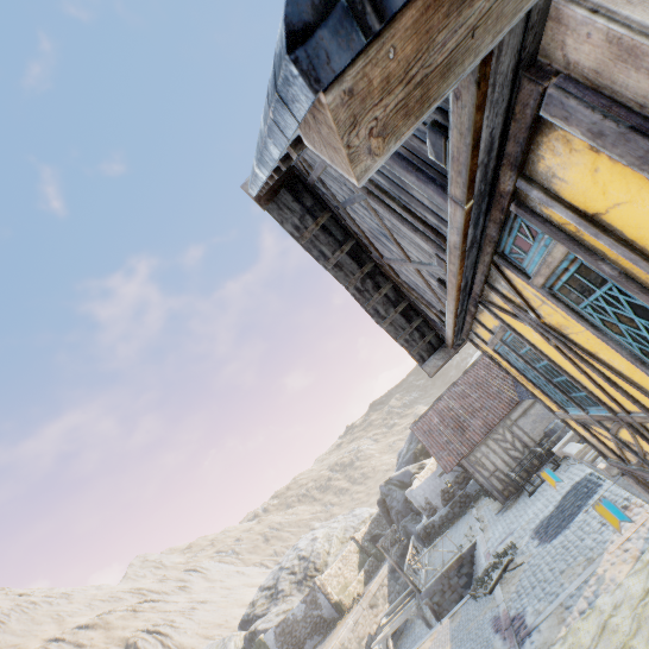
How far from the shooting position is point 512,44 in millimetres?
1277

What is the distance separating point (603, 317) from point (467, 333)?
3529mm

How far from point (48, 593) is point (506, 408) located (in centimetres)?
10511

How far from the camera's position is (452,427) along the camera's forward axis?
20912mm

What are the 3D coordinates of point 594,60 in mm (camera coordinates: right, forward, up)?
(939, 1285, 914)

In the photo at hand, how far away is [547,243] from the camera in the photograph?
231 cm

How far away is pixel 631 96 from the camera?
4.19ft

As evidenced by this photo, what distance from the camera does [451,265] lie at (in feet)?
10.1

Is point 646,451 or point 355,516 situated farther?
point 355,516

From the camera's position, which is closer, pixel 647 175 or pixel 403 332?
pixel 647 175

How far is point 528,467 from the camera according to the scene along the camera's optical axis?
18.3 m

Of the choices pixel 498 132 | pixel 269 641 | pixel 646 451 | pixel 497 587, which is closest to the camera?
pixel 498 132

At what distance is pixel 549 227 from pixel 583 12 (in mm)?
1113

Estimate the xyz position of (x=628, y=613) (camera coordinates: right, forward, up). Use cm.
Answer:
(248, 289, -235)

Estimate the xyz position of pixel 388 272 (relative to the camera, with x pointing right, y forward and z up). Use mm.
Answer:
(1002, 5840, 793)

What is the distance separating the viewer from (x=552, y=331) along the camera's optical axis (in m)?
3.26

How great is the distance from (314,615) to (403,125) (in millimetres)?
36350

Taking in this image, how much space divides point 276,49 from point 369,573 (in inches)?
1497

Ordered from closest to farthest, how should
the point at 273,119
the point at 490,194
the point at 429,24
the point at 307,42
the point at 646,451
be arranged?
1. the point at 307,42
2. the point at 429,24
3. the point at 273,119
4. the point at 490,194
5. the point at 646,451

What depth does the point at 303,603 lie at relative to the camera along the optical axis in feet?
96.7

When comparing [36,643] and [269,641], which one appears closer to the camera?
[269,641]

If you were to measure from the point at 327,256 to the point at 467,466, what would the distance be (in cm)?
1757

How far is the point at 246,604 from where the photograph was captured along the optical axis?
64253mm
